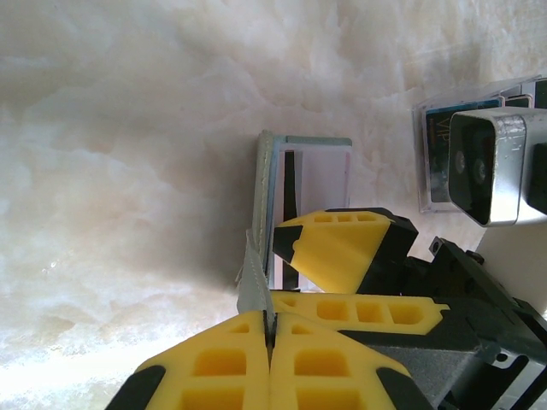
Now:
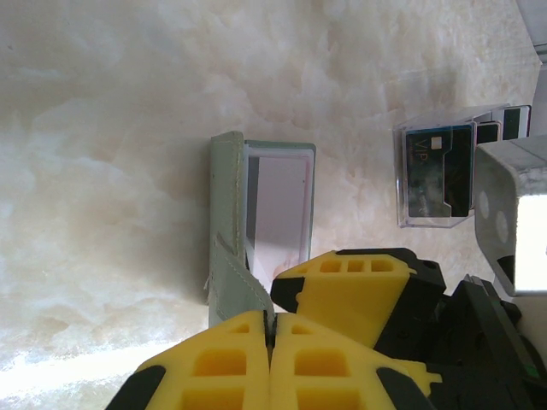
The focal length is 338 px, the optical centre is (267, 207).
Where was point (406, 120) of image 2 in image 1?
[426, 99]
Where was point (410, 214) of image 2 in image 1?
[433, 200]
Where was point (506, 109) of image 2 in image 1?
[537, 81]
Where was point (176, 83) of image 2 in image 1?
[175, 67]
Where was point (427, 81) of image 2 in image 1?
[448, 56]
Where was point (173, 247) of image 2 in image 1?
[180, 240]
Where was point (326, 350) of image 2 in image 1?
on the gripper
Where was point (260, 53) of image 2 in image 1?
[264, 32]
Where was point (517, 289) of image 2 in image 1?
moved
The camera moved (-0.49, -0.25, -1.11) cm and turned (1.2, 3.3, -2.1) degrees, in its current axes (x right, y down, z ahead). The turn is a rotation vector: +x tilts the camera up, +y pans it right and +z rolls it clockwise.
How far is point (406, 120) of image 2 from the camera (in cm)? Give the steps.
Match in image 1: (426, 99)
Lens distortion: small
Without the rotation = (426, 99) rotated by (-1.2, -3.3, 2.1) degrees = (406, 115)
Disparity in y = 115 - 120 = -5 px, too small to triangulate
Depth ≈ 33.0 cm
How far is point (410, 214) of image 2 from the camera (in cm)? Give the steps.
Match in image 1: (433, 200)
Lens distortion: small
Without the rotation = (433, 200) rotated by (-1.2, -3.3, 2.1) degrees = (409, 213)
Disparity in x = 409 - 410 = -1 px, too small to triangulate
Depth ≈ 34.0 cm
